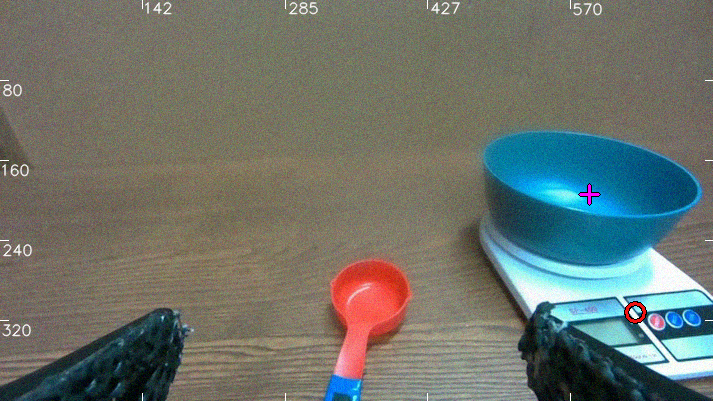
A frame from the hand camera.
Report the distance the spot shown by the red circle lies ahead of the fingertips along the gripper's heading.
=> Looks like 0.144 m.
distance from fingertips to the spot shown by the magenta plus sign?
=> Looks like 0.381 m.
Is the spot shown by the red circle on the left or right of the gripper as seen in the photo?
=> Easy: right.
